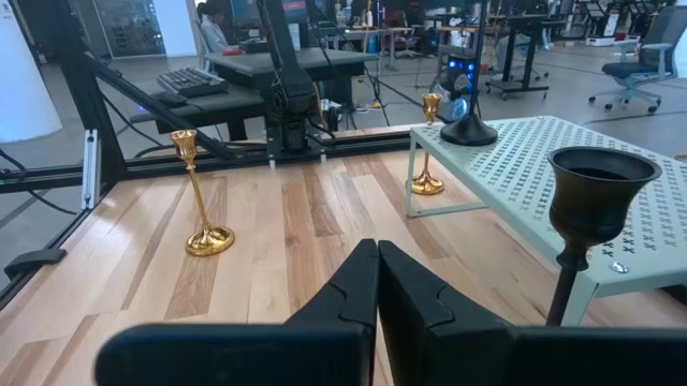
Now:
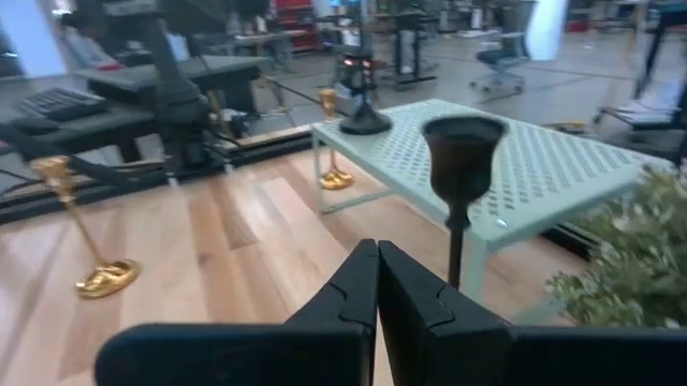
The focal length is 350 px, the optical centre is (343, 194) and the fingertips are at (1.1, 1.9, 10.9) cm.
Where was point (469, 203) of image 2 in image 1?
[587, 245]
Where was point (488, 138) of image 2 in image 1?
[632, 178]
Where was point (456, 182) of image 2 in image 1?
[586, 223]
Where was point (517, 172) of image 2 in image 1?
[645, 211]
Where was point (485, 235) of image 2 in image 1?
[596, 277]
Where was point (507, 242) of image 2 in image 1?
[622, 290]
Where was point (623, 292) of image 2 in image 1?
out of view
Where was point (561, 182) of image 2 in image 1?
out of view
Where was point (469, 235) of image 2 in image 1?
[580, 275]
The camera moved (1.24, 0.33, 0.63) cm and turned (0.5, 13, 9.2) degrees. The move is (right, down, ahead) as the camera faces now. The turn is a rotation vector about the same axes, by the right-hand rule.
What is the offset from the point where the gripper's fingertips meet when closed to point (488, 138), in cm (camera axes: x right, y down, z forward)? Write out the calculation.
In image 1: (632, 178)
Lens distortion: small
With the camera's turn undone = (632, 178) rotated by (-0.5, -13, -9.2) degrees = (513, 149)
Shift in x = 513 - 488 = 25 px
Pixels from centre = 513 - 343 = 170 px
Depth = (focal length * move right - pixels from centre * move ahead) / shift = (350 * 1.24 - 170 * 0.63) / 25 = (434 - 107.1) / 25 = 326.9 / 25 = 13.1 cm
Right of the camera = (x - centre x) * depth / focal length = (488 - 343) * 13.1 / 350 = 5.4 cm
Down from the camera = (y - centre y) * depth / focal length = (138 - 194) * 13.1 / 350 = -2.1 cm
Offset = (right, down, depth) - fingertips = (5.4, -2.1, 13.1) - (1.1, 1.9, 10.9) = (4.3, -4.0, 2.2) cm
Between the fingers? no
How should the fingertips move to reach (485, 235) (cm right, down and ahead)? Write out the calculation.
In image 1: (596, 277)
Lens distortion: small, but the point shifts too little to triangulate reliably
Depth: about 22.9 cm
Right of the camera = (x - centre x) * depth / focal length = (485 - 343) * 22.9 / 350 = 9.3 cm
Down from the camera = (y - centre y) * depth / focal length = (235 - 194) * 22.9 / 350 = 2.7 cm
Offset = (right, down, depth) - fingertips = (9.3, 2.7, 22.9) - (1.1, 1.9, 10.9) = (8.2, 0.8, 12.0) cm
Between the fingers? no
